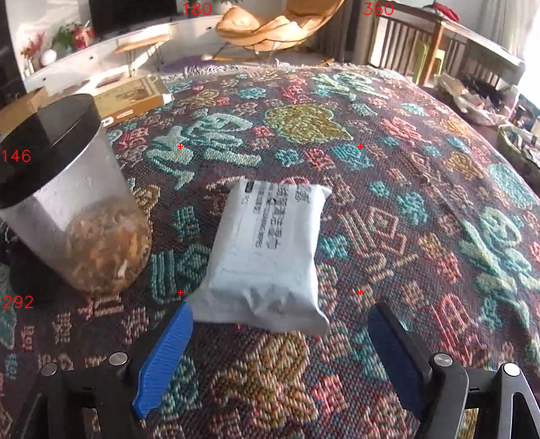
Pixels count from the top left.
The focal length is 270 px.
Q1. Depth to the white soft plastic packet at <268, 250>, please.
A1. Approximately 6.2 in.

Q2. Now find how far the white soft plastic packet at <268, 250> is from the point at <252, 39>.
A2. Approximately 67.7 in.

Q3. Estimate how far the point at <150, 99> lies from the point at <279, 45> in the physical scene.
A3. Approximately 61.8 in.

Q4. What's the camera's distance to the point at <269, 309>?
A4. Approximately 5.6 in.

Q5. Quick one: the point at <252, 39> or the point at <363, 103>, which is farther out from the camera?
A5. The point at <252, 39>.

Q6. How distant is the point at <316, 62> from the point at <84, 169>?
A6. Approximately 90.3 in.

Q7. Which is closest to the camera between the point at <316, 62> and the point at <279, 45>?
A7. The point at <279, 45>.

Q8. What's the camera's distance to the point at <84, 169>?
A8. Approximately 4.2 in.

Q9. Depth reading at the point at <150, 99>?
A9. Approximately 12.9 in.

